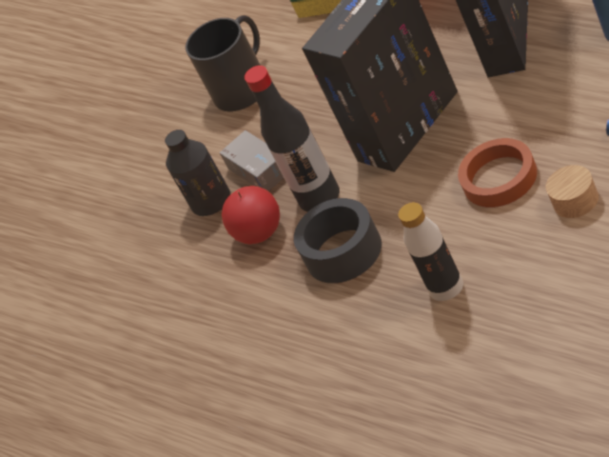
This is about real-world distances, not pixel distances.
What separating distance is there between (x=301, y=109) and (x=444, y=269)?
471mm

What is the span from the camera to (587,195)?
2.587 metres

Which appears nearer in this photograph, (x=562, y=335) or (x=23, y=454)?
(x=562, y=335)

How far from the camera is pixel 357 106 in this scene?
8.866 ft

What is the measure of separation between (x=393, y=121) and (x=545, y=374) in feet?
1.516

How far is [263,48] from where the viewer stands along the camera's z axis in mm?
3060

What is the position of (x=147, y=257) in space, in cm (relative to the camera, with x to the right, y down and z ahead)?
(-21.3, 4.0, 284.1)

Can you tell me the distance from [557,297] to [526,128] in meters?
0.307

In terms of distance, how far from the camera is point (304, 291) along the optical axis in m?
2.688

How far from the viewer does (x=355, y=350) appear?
8.487ft

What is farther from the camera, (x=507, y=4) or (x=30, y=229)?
(x=30, y=229)

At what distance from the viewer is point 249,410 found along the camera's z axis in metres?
2.583

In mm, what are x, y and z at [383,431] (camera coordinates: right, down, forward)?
(94, 242, 2482)

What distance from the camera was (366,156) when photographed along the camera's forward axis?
279.1cm

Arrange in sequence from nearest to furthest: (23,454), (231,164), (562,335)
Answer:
1. (562,335)
2. (23,454)
3. (231,164)

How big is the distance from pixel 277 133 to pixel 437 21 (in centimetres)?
39.2

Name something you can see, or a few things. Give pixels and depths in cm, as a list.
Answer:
- box (252, 161): 284.4 cm

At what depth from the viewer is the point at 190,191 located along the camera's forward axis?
2823 millimetres
